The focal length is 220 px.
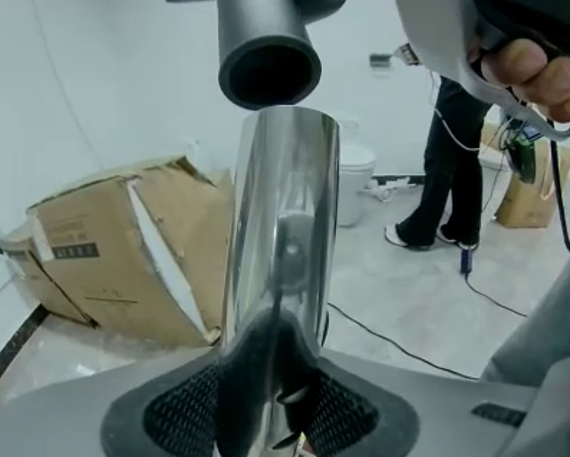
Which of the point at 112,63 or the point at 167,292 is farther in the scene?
the point at 112,63

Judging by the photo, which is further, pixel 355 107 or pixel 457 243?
pixel 355 107

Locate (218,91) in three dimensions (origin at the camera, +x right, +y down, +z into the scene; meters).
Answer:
(-0.533, -1.181, 1.632)

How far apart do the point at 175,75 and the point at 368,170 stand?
1.74 metres

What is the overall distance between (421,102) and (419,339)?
184.6cm

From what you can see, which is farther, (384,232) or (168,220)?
(384,232)

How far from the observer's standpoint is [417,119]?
1665 mm

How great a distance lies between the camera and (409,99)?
5.214 ft

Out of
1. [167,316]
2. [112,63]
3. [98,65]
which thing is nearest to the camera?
[167,316]

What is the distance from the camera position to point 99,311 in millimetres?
626

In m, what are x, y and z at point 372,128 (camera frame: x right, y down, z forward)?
(0.754, -0.847, 1.735)

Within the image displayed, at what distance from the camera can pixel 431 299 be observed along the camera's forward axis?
85.7cm

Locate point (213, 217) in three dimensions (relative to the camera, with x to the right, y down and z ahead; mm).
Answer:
(-275, -44, 805)

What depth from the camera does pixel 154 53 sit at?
55.25 inches

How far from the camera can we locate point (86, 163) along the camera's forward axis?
1.16m

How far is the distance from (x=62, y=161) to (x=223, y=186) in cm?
117.0

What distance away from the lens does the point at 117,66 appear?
1330mm

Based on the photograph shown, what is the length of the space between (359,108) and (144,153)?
1958 millimetres

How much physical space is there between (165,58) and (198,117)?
24.36 inches

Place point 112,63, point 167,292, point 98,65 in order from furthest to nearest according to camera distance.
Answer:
point 112,63 → point 98,65 → point 167,292

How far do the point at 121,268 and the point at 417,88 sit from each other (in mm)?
2275

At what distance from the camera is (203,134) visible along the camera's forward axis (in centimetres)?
180.1

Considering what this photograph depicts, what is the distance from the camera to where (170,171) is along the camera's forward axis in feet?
1.92
